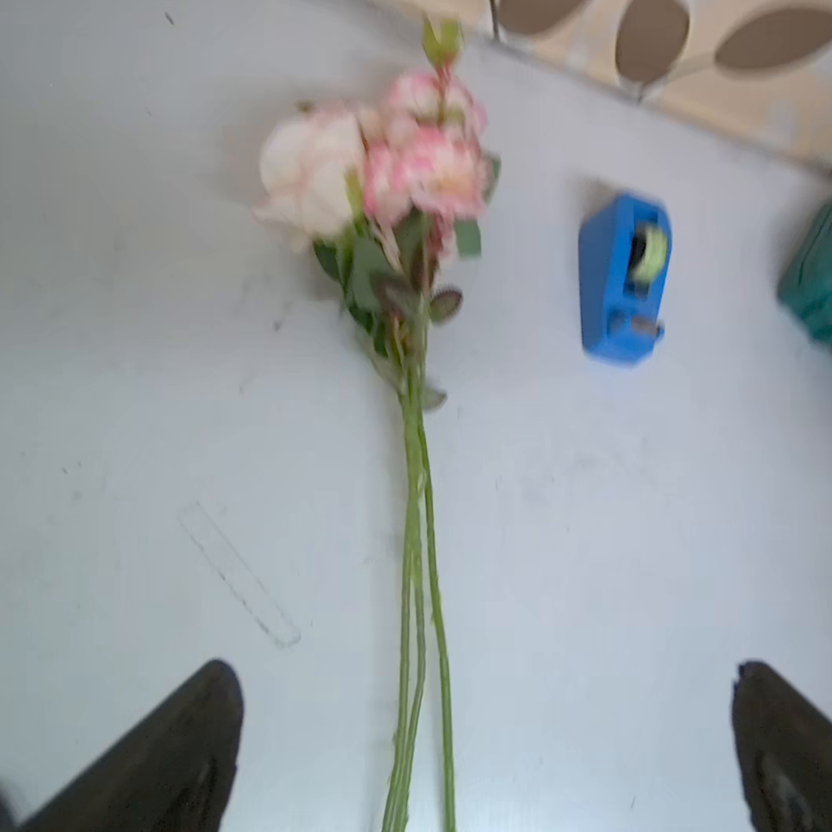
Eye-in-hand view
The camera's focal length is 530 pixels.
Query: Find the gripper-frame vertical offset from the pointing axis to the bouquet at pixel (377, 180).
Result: up: 5.5cm
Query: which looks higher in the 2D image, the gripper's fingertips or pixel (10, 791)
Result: the gripper's fingertips
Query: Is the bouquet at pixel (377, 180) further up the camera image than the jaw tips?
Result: yes
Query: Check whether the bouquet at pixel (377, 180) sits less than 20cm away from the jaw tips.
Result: no
